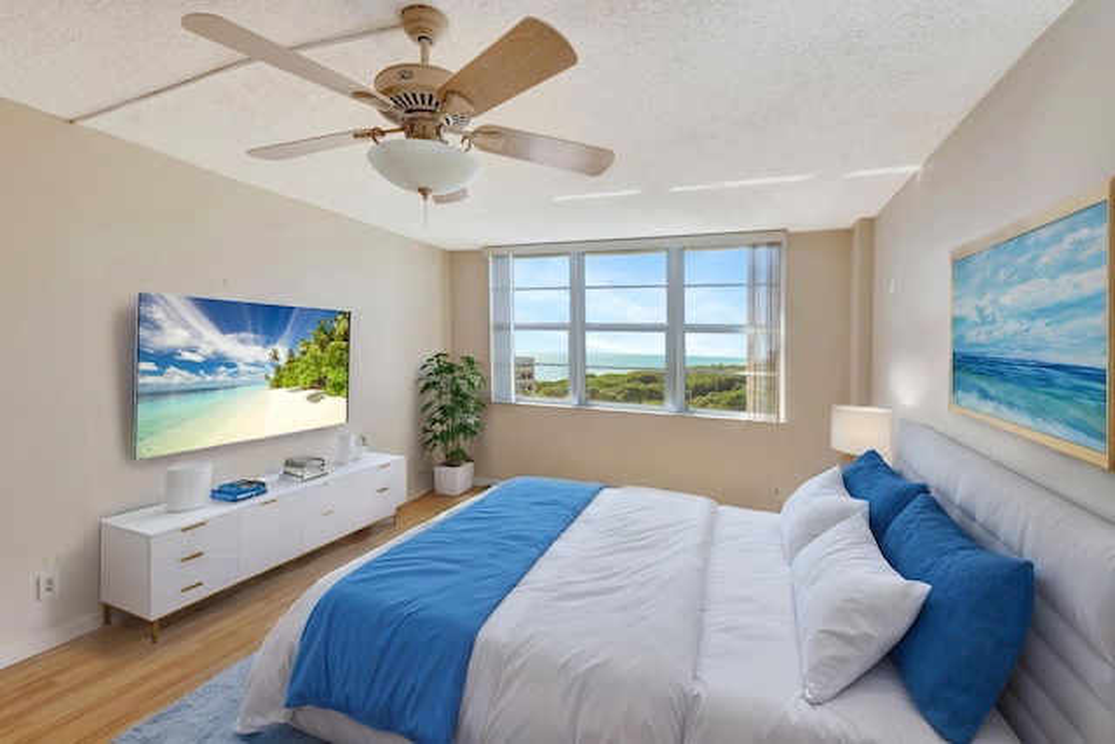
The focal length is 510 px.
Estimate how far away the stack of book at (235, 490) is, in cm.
291.7
